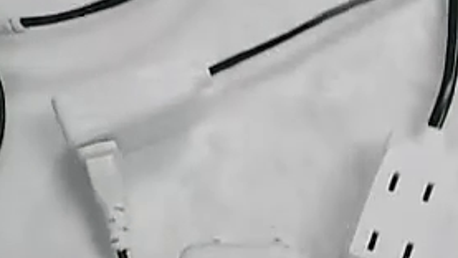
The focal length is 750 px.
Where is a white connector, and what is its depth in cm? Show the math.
Position in the image: (389, 250)
Edges: (369, 195), (434, 212)
Size in the image = sqrt((434 - 369)^2 + (212 - 195)^2) = 67 px
Physical size ≈ 2.3 cm
Distance = focal length * physical size / size in the image = 750 * 2.3 / 67 = 25.7 cm
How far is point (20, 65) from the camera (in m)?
0.28
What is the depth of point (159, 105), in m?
0.27
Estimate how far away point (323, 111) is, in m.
0.27
